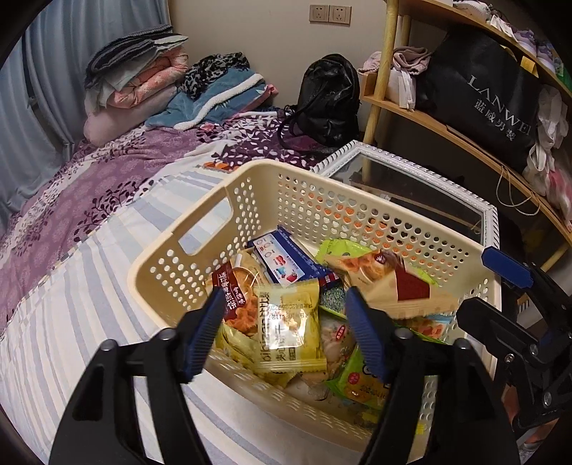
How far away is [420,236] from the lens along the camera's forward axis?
7.15 inches

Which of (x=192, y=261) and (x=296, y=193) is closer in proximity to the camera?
(x=192, y=261)

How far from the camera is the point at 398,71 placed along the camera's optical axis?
351mm

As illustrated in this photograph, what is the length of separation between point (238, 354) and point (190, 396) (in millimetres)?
89

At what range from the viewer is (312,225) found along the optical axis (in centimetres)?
25.5

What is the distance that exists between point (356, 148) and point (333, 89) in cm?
24.0

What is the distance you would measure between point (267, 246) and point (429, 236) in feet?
0.559

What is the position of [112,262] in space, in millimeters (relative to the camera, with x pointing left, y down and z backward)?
(284, 46, -283)

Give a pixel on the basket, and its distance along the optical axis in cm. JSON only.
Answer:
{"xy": [200, 229], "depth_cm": 31.1}

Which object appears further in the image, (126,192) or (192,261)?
(126,192)

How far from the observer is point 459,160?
0.561m

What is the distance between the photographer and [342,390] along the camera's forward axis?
126 mm

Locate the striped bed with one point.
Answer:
[72, 286]

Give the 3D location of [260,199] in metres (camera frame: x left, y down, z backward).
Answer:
(0.028, -0.043, -0.262)

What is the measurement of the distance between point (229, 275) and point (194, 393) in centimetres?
13.3

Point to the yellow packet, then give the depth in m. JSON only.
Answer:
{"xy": [291, 329], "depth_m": 0.146}

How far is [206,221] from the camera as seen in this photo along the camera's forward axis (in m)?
0.321

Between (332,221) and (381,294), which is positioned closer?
(381,294)

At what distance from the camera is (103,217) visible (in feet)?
1.529

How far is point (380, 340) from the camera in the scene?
0.070 meters
